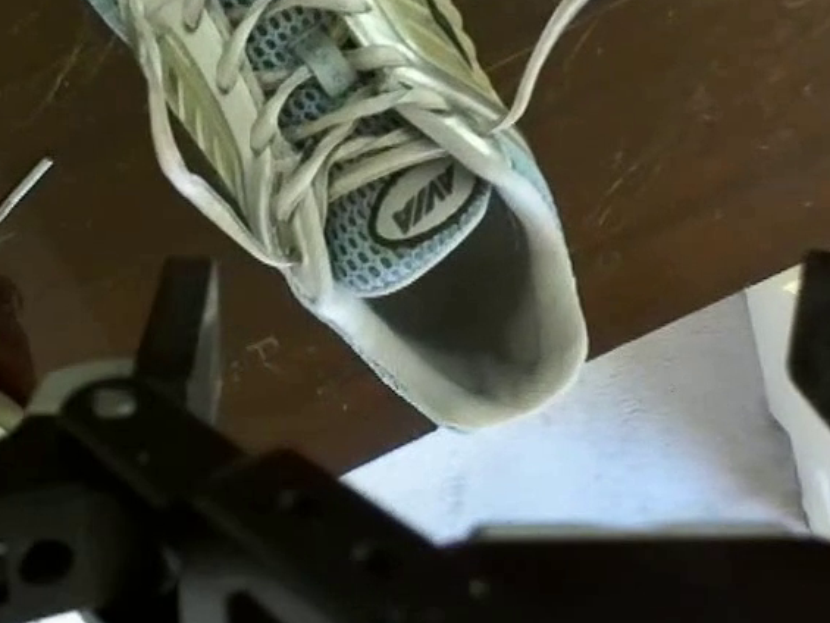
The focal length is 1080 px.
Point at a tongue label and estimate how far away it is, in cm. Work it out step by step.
Position in the image: (425, 197)
Endpoints: (380, 242), (457, 165)
Size in the image = sqrt((457 - 380)**2 + (242 - 165)**2) = 109 px
True size ~ 3.0 cm
Distance from the camera = focal length * true size / size in the image = 1080 * 3.0 / 109 = 29.7 cm
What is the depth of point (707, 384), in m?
1.562
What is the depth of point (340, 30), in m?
0.284
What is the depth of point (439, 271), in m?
0.361
